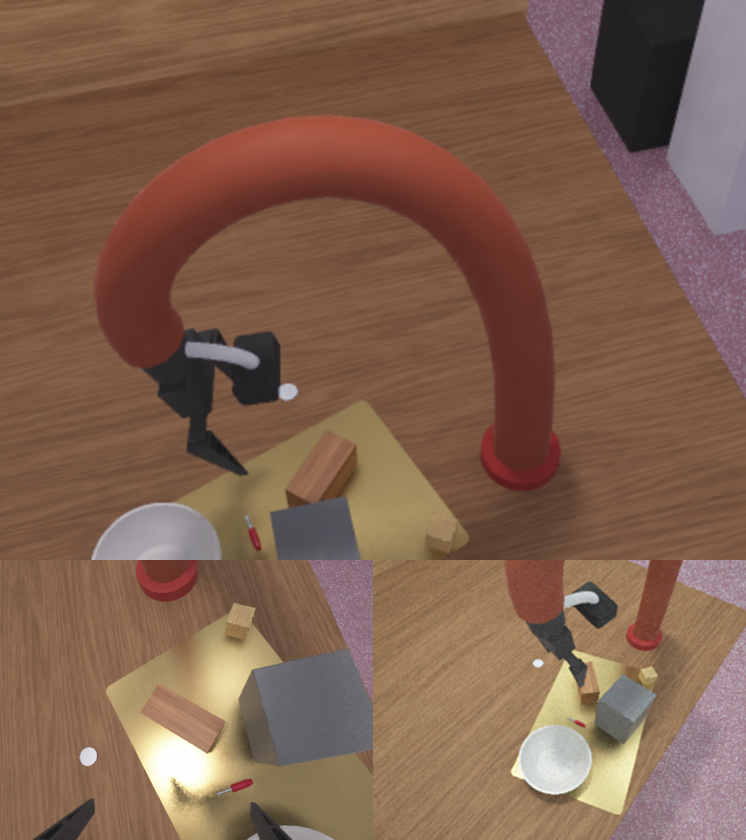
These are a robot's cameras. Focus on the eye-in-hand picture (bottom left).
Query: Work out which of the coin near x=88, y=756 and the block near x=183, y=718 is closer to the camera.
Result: The block.
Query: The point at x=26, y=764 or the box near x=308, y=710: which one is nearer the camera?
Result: The box near x=308, y=710.
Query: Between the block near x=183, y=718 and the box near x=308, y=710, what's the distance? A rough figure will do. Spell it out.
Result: Twelve centimetres.
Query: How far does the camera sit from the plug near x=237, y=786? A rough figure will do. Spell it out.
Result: Twenty-three centimetres.
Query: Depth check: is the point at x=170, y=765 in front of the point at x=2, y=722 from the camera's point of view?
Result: Yep.
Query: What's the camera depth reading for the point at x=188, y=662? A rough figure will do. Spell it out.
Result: Twenty-nine centimetres.
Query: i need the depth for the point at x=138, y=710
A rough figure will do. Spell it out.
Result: Twenty-eight centimetres.
